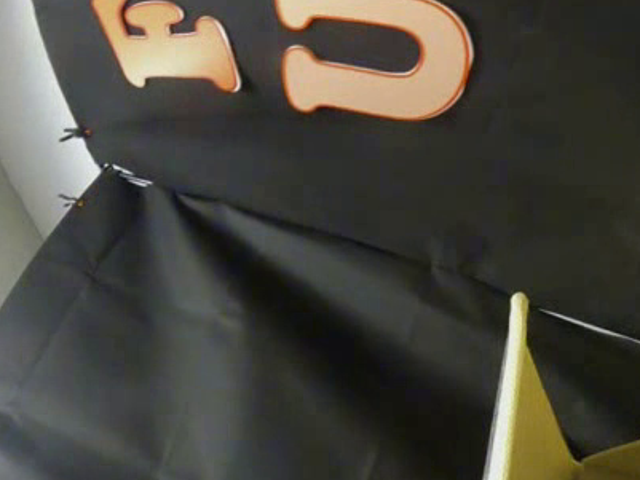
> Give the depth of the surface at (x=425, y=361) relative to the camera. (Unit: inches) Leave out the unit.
35.0
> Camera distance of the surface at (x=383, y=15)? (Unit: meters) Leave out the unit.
0.669
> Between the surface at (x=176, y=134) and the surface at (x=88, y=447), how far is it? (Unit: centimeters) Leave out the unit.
78.0
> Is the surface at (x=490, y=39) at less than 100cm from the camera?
yes
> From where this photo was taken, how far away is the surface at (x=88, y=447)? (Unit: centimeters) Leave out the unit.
92.7
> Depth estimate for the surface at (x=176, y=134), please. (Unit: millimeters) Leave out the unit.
1164
